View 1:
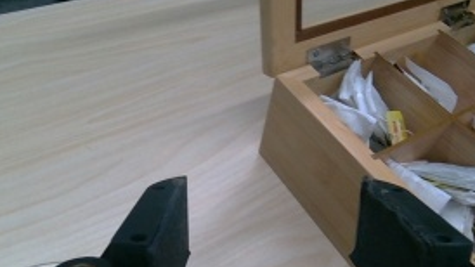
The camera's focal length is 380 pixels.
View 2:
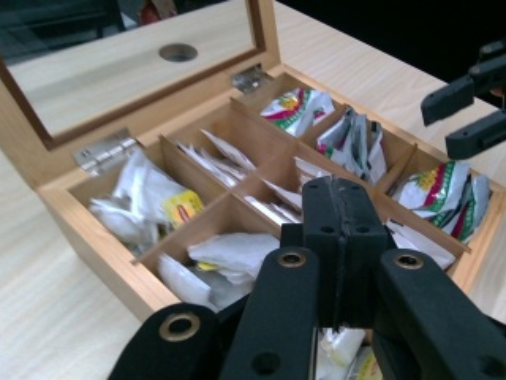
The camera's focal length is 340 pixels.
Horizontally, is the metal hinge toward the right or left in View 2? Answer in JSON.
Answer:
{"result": "left"}
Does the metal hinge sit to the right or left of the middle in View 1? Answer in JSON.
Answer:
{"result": "right"}
